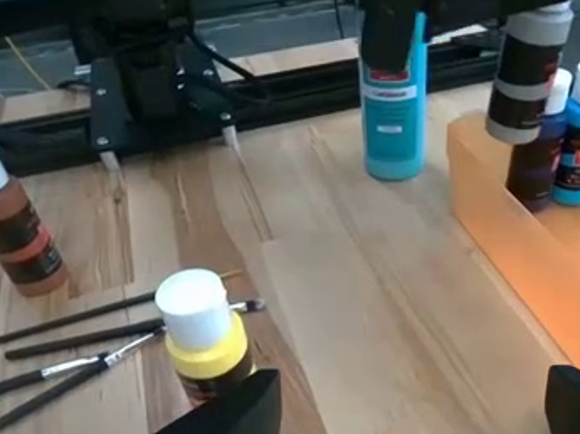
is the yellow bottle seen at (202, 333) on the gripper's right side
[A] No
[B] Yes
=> [A]
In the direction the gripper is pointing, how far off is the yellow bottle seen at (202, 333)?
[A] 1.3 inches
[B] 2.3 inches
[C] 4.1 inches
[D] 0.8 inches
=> [C]
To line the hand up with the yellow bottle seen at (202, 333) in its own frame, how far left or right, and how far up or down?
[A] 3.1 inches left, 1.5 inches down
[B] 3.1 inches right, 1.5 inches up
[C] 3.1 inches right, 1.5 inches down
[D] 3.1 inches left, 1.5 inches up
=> [A]
